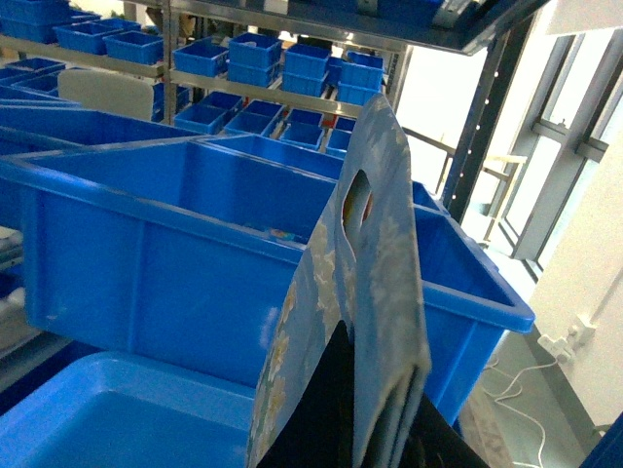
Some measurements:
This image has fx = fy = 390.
Q: Let me know the depth of the large bin at (147, 264).
A: That's 0.330m.
Q: Which of the spot at (398, 259) and the spot at (454, 327) is at the greater distance from the camera?
A: The spot at (454, 327) lies farther out.
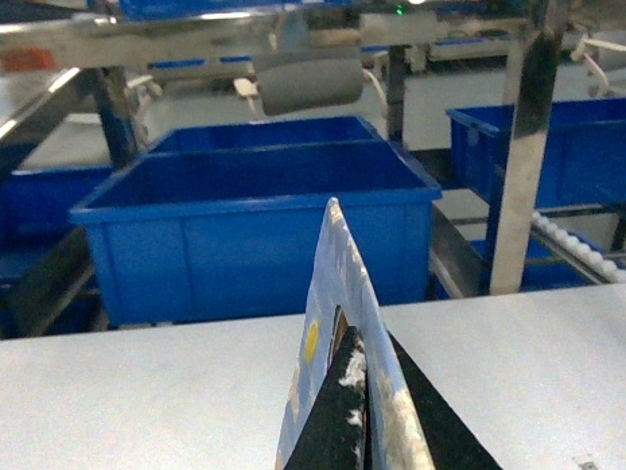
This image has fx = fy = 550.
Q: Let me know the depth of the spot at (164, 431).
A: That's 0.531m.
Q: Which of the spot at (107, 127) and the spot at (370, 341) is at the greater distance from the camera?
A: The spot at (107, 127) lies farther out.
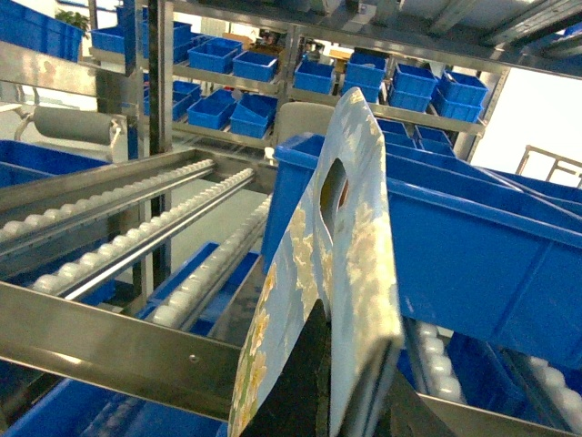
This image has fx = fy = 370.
Q: Let me know the depth of the spot at (59, 52).
A: That's 0.997m.
Q: Which of the spot at (302, 157) and the spot at (122, 87) is at the greater distance from the camera?
A: The spot at (122, 87) lies farther out.
